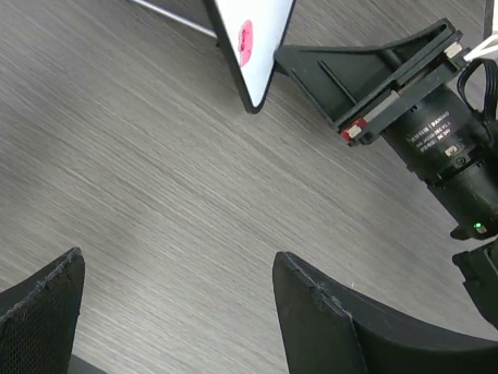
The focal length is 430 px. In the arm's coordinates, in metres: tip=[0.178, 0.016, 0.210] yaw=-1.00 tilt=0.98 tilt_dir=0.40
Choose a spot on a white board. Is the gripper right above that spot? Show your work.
White board: at (254, 1)
Spot straight below the gripper: (121, 250)
Gap right in the picture ≈ 0.071 m
Gap up in the picture ≈ 0.158 m
Picture right, in the arm's axes = (cos(yaw), sin(yaw)) = (cos(-1.00), sin(-1.00)) = (0.540, -0.841)
Picture up, in the arm's axes = (-sin(yaw), cos(yaw)) = (0.841, 0.540)
Move = gap right × picture right + gap up × picture up = 0.071 × (0.540, -0.841) + 0.158 × (0.841, 0.540) = (0.171, 0.026) m
New position = tip + move = (0.178, 0.016) + (0.171, 0.026) = (0.349, 0.042) m
Distance to move = √(0.171² + 0.026²) = 0.173 m
Lined up (within 0.02 m)? 0.173 ≥ 0.02, so no
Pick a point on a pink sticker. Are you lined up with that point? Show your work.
Pink sticker: at (247, 28)
Spot straight below the gripper: (121, 250)
Gap right in the picture ≈ 0.068 m
Gap up in the picture ≈ 0.143 m
Picture right, in the arm's axes = (cos(yaw), sin(yaw)) = (cos(-1.00), sin(-1.00)) = (0.540, -0.841)
Picture up, in the arm's axes = (-sin(yaw), cos(yaw)) = (0.841, 0.540)
Move = gap right × picture right + gap up × picture up = 0.068 × (0.540, -0.841) + 0.143 × (0.841, 0.540) = (0.157, 0.020) m
New position = tip + move = (0.178, 0.016) + (0.157, 0.020) = (0.335, 0.036) m
Distance to move = √(0.157² + 0.020²) = 0.158 m
Lined up (within 0.02 m)? 0.158 ≥ 0.02, so no
